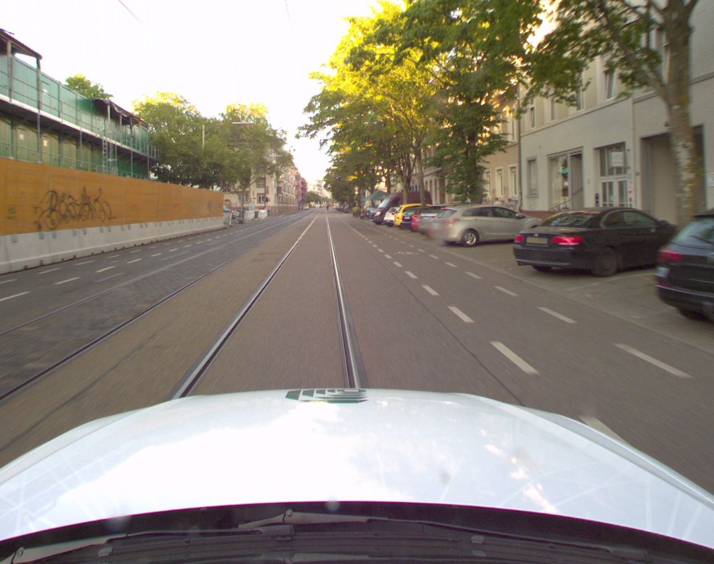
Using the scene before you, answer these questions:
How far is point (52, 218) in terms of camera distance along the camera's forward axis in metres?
14.5

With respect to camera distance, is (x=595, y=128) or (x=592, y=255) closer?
(x=592, y=255)

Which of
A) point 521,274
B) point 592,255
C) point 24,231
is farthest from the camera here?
point 24,231

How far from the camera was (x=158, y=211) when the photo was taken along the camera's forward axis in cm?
2414

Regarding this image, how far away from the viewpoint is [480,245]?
18.3 m

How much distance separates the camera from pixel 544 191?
2445 cm

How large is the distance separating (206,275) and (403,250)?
773 cm

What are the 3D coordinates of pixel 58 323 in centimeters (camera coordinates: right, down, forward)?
(-423, 57, 682)

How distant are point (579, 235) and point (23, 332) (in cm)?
951

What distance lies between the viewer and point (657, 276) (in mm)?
6441

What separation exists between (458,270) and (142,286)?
7082mm

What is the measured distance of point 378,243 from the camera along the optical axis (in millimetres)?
20431

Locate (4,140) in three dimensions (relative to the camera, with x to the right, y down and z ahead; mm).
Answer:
(-15764, -6143, 20102)

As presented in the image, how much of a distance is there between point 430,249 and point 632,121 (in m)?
8.09

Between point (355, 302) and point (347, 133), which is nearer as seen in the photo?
point (355, 302)

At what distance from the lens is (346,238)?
23.3 m

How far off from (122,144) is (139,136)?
8.79m

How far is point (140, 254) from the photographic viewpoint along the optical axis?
684 inches

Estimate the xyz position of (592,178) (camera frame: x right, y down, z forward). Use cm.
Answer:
(933, -418, 2009)

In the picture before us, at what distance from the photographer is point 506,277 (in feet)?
36.4

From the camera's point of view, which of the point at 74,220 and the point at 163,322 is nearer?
the point at 163,322

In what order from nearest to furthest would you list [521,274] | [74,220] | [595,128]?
[521,274], [74,220], [595,128]

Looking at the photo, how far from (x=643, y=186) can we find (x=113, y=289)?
16531 millimetres
